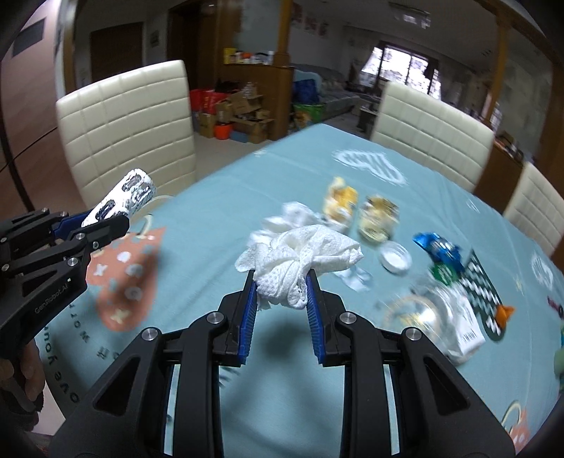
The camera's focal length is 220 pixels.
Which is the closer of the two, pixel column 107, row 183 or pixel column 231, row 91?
pixel column 107, row 183
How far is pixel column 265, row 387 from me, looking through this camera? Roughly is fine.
136 millimetres
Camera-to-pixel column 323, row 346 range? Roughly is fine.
65 millimetres
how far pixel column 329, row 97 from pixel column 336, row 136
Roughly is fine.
3226 millimetres
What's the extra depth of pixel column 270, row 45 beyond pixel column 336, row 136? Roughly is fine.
1414 millimetres
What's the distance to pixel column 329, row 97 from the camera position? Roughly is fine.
3071 millimetres
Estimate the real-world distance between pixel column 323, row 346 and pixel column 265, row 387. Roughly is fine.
114 millimetres
